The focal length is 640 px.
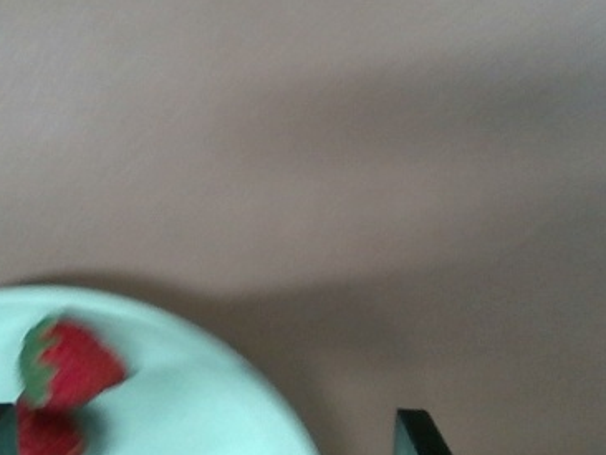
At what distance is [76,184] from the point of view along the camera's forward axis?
22.0cm

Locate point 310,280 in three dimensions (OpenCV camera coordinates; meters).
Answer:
(0.002, 0.019, 0.234)

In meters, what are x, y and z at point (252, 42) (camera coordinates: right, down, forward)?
(-0.017, -0.063, 0.215)

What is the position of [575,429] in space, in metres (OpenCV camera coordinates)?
(0.103, 0.076, 0.255)

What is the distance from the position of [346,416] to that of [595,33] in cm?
16.2

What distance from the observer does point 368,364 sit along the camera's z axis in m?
0.24

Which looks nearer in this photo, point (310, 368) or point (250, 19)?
point (250, 19)

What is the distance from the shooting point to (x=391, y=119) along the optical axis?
0.738 ft

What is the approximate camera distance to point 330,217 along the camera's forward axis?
0.755 ft

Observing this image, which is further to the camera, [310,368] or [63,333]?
[310,368]

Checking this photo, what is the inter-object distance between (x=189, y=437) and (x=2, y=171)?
0.12 m

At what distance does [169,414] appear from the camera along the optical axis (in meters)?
0.23

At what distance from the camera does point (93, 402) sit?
0.760ft

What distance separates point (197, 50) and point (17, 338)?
0.396 ft

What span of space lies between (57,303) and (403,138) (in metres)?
0.13

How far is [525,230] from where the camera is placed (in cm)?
23.7

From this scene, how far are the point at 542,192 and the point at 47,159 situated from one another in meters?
0.17

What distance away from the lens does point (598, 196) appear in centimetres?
23.6

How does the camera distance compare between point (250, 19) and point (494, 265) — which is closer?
point (250, 19)

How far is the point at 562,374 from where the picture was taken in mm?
250
